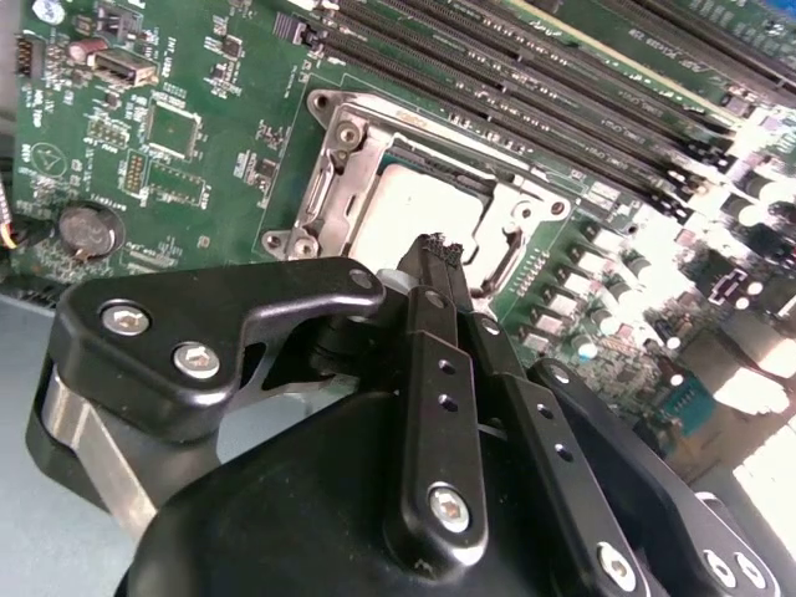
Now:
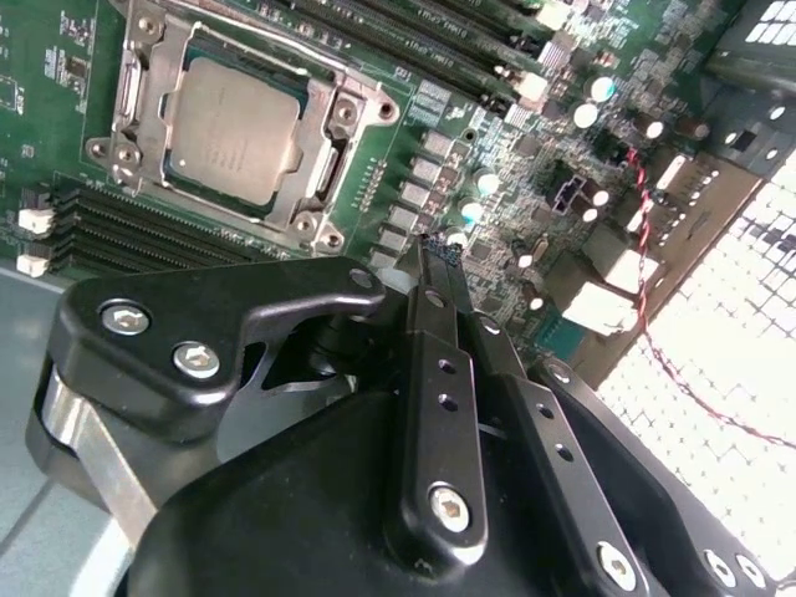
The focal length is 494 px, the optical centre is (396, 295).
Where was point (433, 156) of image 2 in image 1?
[596, 248]
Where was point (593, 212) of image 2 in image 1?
[745, 300]
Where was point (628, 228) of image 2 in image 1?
[779, 313]
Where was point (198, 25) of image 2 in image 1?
[397, 135]
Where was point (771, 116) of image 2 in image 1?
out of view
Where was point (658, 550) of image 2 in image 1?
on the gripper
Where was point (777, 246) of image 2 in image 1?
out of view
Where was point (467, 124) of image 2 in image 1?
[630, 220]
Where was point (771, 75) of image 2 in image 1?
out of view
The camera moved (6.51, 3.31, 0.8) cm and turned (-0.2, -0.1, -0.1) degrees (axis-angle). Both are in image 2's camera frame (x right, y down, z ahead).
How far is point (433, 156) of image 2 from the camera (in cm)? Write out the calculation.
Match in image 1: (596, 248)
Lens distortion: small
Without the rotation = (596, 248) rotated by (0.2, 0.1, 0.1) degrees = (597, 247)
Shift in x = 597 - 433 = 164 px
Pixels from centre = 597 - 396 = 201 px
Depth = (focal length * move right - pixels from centre * move ahead) / shift = (494 * 6.51 - 201 * 0.8) / 164 = (3215.94 - 160.8) / 164 = 3055.14 / 164 = 18.6 cm
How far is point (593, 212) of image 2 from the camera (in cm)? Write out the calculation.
Match in image 1: (745, 300)
Lens distortion: small
Without the rotation = (745, 300) rotated by (0.2, 0.1, 0.1) degrees = (746, 299)
Shift in x = 746 - 593 = 153 px
Pixels from centre = 746 - 396 = 350 px
Depth = (focal length * move right - pixels from centre * move ahead) / shift = (494 * 6.51 - 350 * 0.8) / 153 = (3215.94 - 280) / 153 = 2935.94 / 153 = 19.2 cm
